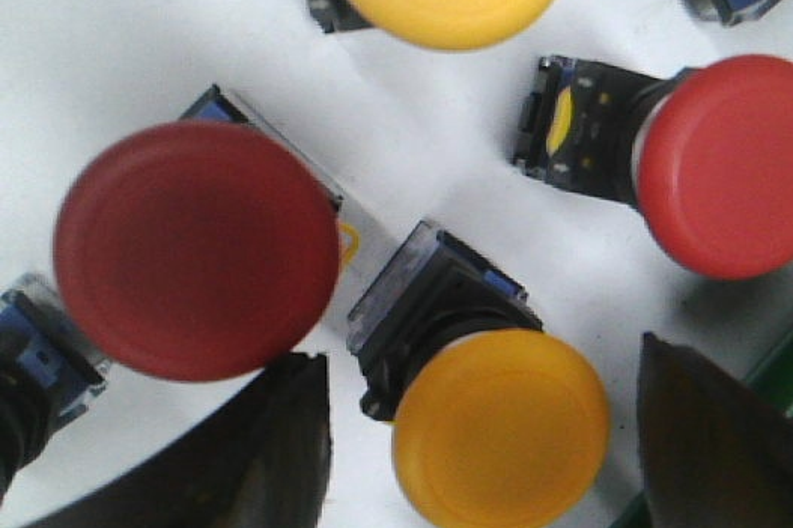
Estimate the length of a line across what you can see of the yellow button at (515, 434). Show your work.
Physical span ≈ 3.7 cm
Edge pixels: (393, 434), (607, 434)
Span in the image = 607 − 393 = 214 px
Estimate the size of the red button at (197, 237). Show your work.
Physical span ≈ 3.8 cm
Edge pixels: (197, 121), (197, 379)
Span in the image = 379 − 121 = 258 px
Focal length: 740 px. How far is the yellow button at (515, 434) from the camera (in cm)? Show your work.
Depth = focal length × physical span ÷ span in the image = 740 × 3.7 ÷ 214 = 12.8 cm
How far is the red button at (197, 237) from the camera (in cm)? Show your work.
Depth = focal length × physical span ÷ span in the image = 740 × 3.8 ÷ 258 = 10.9 cm
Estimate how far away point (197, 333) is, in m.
0.108
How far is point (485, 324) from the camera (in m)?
0.151
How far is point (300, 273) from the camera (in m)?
0.109
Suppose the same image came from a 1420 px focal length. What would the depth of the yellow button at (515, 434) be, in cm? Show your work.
Depth = focal length × physical span ÷ span in the image = 1420 × 3.7 ÷ 214 = 24.6 cm
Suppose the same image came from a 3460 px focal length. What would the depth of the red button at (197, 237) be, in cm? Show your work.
Depth = focal length × physical span ÷ span in the image = 3460 × 3.8 ÷ 258 = 51.0 cm
